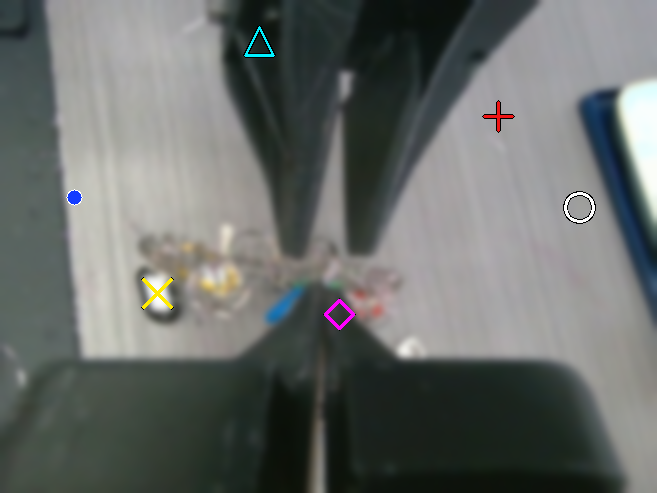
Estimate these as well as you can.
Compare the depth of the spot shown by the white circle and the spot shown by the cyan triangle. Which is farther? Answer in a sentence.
Of the spot shown by the white circle and the spot shown by the cyan triangle, the more distant from the viewpoint is the spot shown by the white circle.

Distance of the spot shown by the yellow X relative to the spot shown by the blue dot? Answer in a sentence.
The vector from the spot shown by the blue dot to the spot shown by the yellow X has a length of 8.7 centimetres.

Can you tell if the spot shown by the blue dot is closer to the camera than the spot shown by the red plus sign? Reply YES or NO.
YES

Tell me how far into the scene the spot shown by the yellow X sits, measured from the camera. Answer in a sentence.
The distance between the lens and the spot shown by the yellow X is 25.8 centimetres.

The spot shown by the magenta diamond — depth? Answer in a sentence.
Relative to the camera, the spot shown by the magenta diamond sits at a depth of 11.0 centimetres.

